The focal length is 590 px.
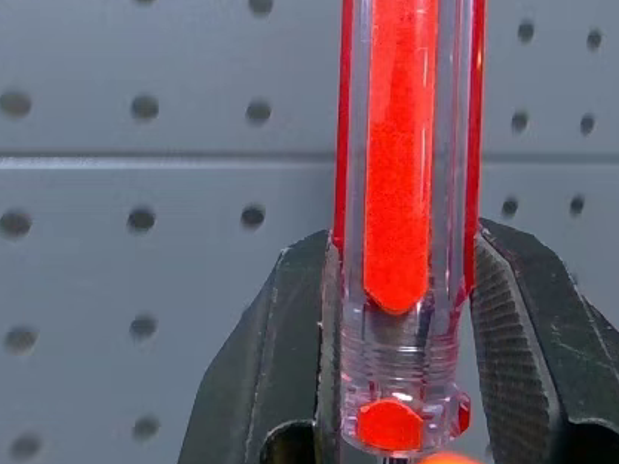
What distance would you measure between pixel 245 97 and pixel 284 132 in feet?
0.05

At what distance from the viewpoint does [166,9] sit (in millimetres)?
142

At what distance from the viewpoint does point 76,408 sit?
15.5cm

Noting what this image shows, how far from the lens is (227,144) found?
15.4 centimetres

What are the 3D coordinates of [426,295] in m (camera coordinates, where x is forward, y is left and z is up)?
(0.091, -0.018, -0.010)

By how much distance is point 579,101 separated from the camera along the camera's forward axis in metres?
0.18

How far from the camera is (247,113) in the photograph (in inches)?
6.07

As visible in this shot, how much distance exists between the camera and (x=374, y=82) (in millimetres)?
88

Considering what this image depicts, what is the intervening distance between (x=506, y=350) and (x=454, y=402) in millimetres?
25

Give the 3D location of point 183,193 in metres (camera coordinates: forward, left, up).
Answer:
(0.153, 0.032, 0.010)

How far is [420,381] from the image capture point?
0.09 m

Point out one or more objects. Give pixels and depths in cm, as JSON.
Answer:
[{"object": "red-handled screwdriver", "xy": [405, 131], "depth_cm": 8.7}]

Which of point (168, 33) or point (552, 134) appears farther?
point (552, 134)

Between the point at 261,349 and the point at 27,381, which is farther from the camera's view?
the point at 27,381

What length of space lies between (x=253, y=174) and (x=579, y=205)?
11.3 cm

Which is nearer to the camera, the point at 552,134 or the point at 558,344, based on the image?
the point at 558,344

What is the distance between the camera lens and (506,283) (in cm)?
7.9

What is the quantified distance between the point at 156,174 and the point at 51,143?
0.083 feet
